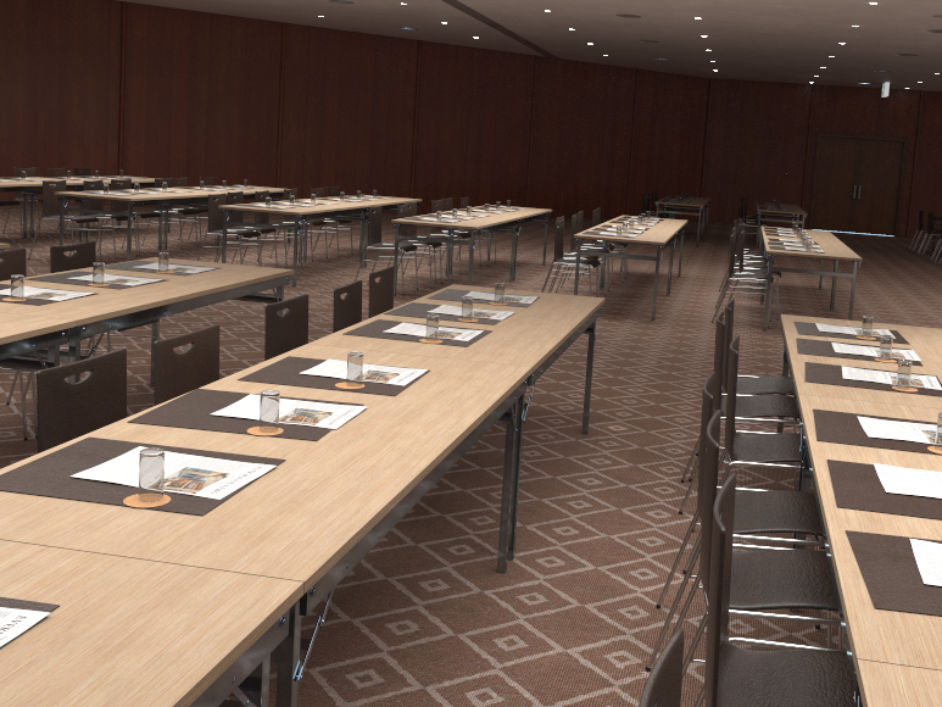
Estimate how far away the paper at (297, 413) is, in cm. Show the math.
Opposite edges: (212, 414), (365, 407)
Physical span ≈ 47.7 cm
Span in pixels = sqrt((365 - 212)^2 + (414 - 407)^2) = 153 px
Focal length ≈ 1080 px
Distance from the camera = focal length * physical span / span in pixels = 1080 * 47.7 / 153 = 336.7 cm
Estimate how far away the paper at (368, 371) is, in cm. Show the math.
Opposite edges: (302, 372), (427, 371)
Physical span ≈ 46.1 cm
Span in pixels = sqrt((427 - 302)^2 + (372 - 371)^2) = 125 px
Distance from the camera = focal length * physical span / span in pixels = 1080 * 46.1 / 125 = 398.3 cm
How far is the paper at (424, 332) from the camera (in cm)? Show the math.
Opposite edges: (390, 328), (476, 337)
Physical span ≈ 39.7 cm
Span in pixels = sqrt((476 - 390)^2 + (337 - 328)^2) = 86 px
Distance from the camera = focal length * physical span / span in pixels = 1080 * 39.7 / 86 = 498.6 cm
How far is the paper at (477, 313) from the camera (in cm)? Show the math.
Opposite edges: (433, 308), (509, 316)
Physical span ≈ 39.8 cm
Span in pixels = sqrt((509 - 433)^2 + (316 - 308)^2) = 76 px
Distance from the camera = focal length * physical span / span in pixels = 1080 * 39.8 / 76 = 565.6 cm
